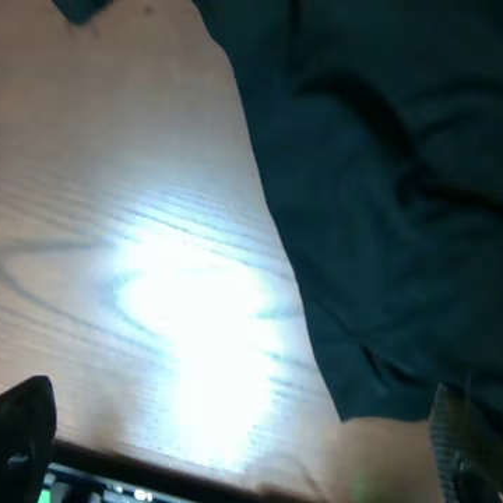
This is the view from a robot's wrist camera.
Is the gripper going to be short of the dark cloth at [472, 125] even after moving 4 inches in the direction it points? -> yep
Looking at the image, does the dark cloth sit to the right of the end effector? -> yep
